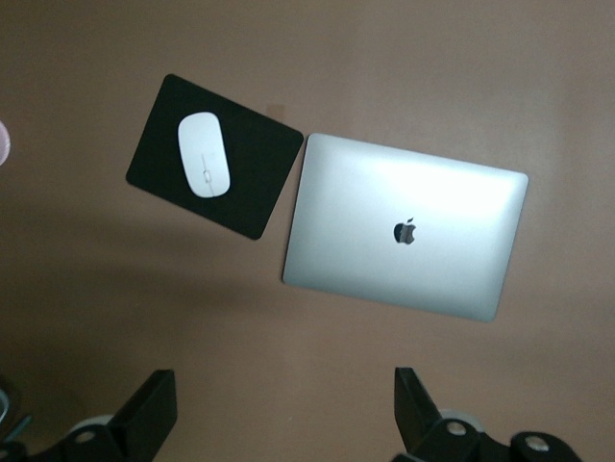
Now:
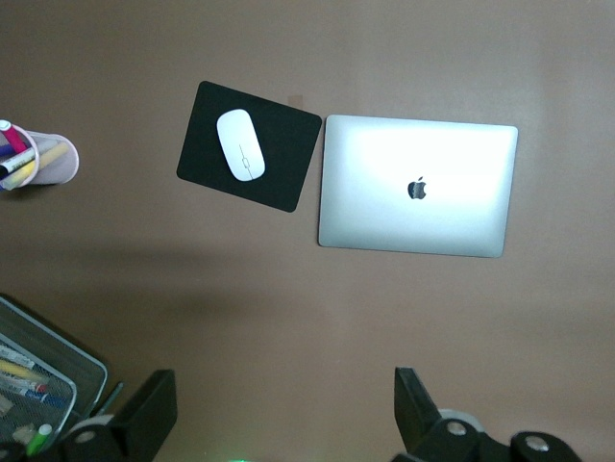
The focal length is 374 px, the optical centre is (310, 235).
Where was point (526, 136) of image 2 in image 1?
[536, 186]
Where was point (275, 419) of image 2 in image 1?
out of view
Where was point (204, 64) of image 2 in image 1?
[173, 55]
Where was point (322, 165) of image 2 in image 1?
[297, 190]
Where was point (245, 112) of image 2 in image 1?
[214, 116]
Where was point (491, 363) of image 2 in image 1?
hidden
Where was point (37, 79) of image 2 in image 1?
out of view
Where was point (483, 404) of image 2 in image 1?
out of view
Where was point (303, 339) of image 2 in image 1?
[252, 388]
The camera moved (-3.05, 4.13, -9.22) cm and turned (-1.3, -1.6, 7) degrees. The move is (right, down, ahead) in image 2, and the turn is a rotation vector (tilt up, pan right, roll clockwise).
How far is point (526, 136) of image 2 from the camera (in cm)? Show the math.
In image 1: (536, 186)
Lens distortion: small
Corrected for the turn = (536, 186) rotated by (1.3, 1.6, -7) degrees = (543, 148)
Disparity in x = 543 − 526 = 17 px
Pixels from centre = 543 − 310 = 233 px
Depth = (focal length × move right − pixels from centre × move ahead) / disparity = (374 × (-3.05) − 233 × (-9.22)) / 17 = (-1140.7 − (-2148.26)) / 17 = 1007.56 / 17 = 59.3 cm
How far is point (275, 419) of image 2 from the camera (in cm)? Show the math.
In image 1: out of view, so can't triangulate
Estimated depth ≈ 66.9 cm
